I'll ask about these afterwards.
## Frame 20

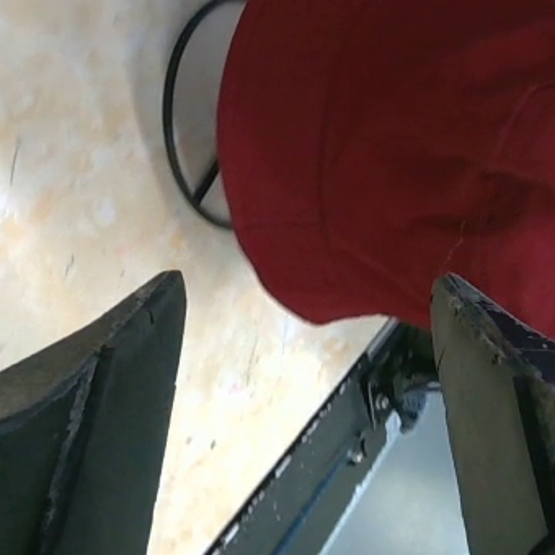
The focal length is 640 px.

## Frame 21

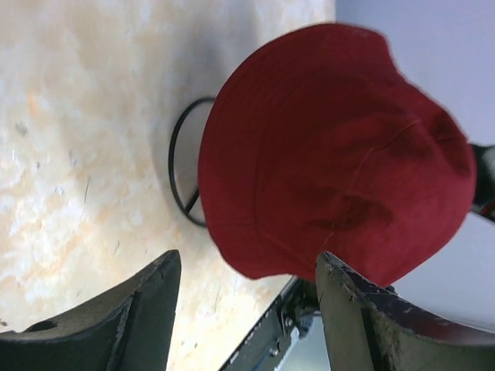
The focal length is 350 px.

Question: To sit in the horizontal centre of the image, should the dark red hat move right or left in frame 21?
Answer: Left

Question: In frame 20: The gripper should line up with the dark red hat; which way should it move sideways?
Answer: Right

